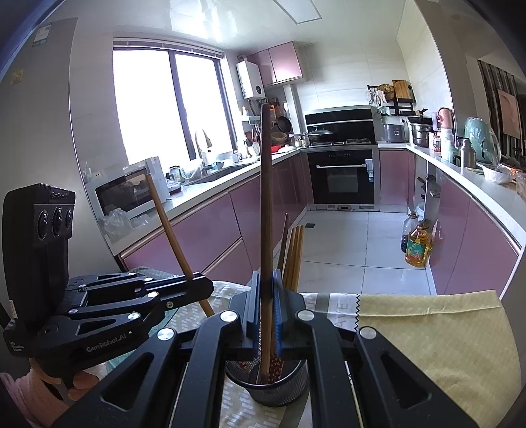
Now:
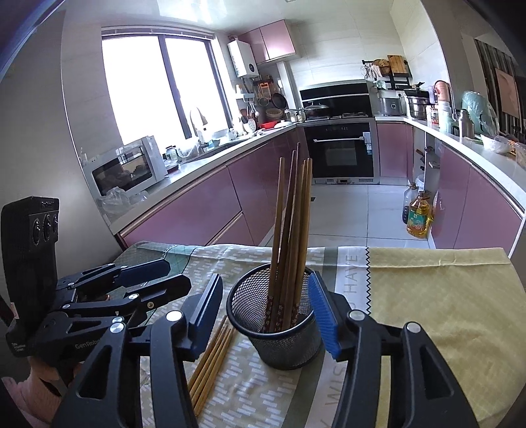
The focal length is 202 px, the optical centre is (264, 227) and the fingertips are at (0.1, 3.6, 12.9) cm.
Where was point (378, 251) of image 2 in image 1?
[369, 299]
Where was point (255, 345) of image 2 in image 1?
[246, 388]
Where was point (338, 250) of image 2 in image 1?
[329, 297]
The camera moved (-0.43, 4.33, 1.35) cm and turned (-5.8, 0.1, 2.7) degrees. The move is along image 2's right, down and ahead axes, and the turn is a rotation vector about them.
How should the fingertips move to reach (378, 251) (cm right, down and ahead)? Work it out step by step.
Same point in image 1: (369, 299)
Lens distortion: too large to triangulate
Depth by eye ~ 28.6 cm
Right of the camera ~ 18.4 cm
Down from the camera ~ 3.8 cm
Offset = (right, down, depth) - fingertips = (18.4, 3.8, 28.6) - (0.1, 3.6, 12.9) = (18.3, 0.2, 15.7) cm
Between the fingers? no
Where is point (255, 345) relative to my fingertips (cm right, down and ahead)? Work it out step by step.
Same point in image 1: (246, 388)
Lens distortion: too large to triangulate
Depth by eye ~ 17.1 cm
Right of the camera ~ -0.9 cm
Down from the camera ~ 11.3 cm
Offset = (right, down, depth) - fingertips = (-0.9, 11.3, 17.1) - (0.1, 3.6, 12.9) = (-1.0, 7.7, 4.2) cm
Between the fingers? no
